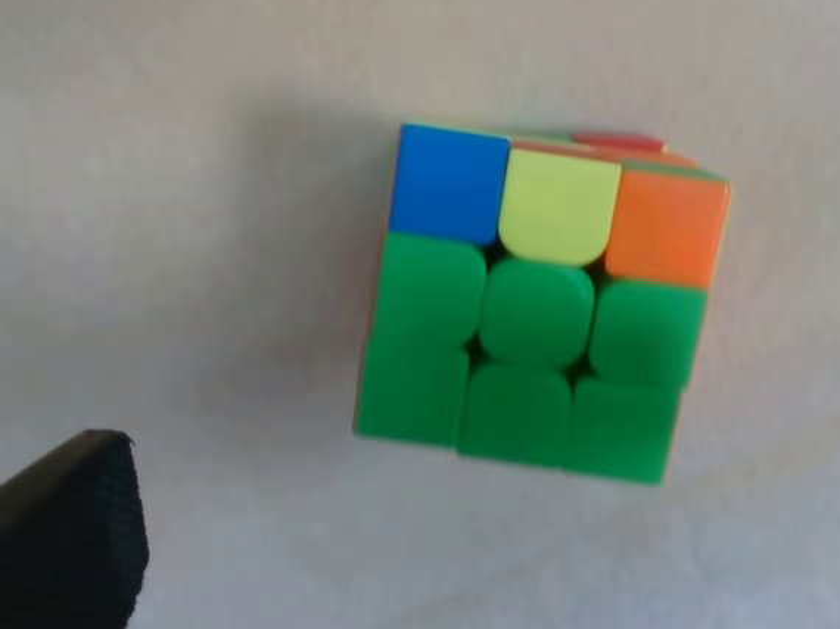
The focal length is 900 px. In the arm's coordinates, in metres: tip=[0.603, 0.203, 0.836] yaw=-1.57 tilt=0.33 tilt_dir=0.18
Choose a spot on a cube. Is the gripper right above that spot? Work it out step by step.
Cube: pixel (538, 311)
Going straight down, the gripper lands at: (507, 441)
Offset right in the image ≈ 0.005 m
Offset up in the image ≈ 0.021 m
Image right, in the arm's axes = (cos(yaw), sin(yaw)) = (cos(-1.57), sin(-1.57)) = (0.001, -1.000)
Image up, in the arm's axes = (-sin(yaw), cos(yaw)) = (1.000, 0.001)
Move = offset right * image right + offset up * image up = 0.005 * (0.001, -1.000) + 0.021 * (1.000, 0.001) = (0.021, -0.005) m
Target = tip + move = (0.603, 0.203) + (0.021, -0.005) = (0.624, 0.198) m
Length of the move = sqrt(0.021^2 + (-0.005)^2) = 0.022 m
Lined up (within 0.02 m)? 0.022 >= 0.02, so no
